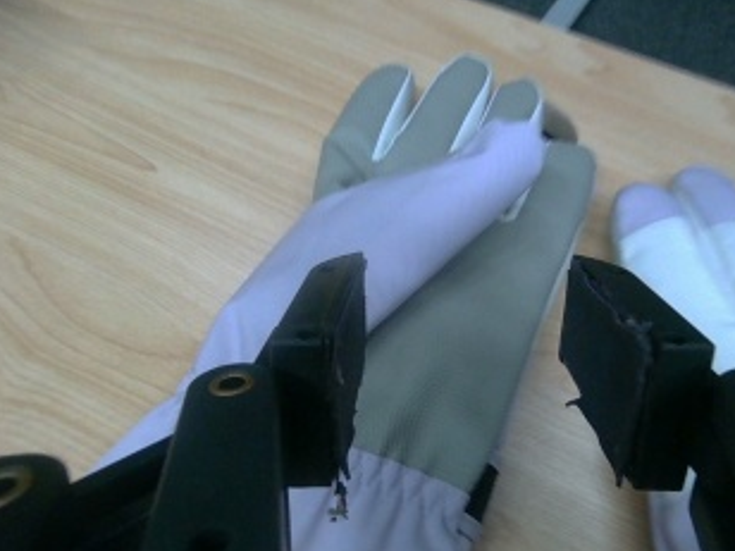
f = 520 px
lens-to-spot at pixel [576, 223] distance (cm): 20
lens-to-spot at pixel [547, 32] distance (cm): 28
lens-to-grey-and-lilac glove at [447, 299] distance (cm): 19
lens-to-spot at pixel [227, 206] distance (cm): 23
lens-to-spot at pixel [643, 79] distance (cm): 26
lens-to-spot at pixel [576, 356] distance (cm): 9
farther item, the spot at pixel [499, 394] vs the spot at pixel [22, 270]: spot at pixel [22, 270]
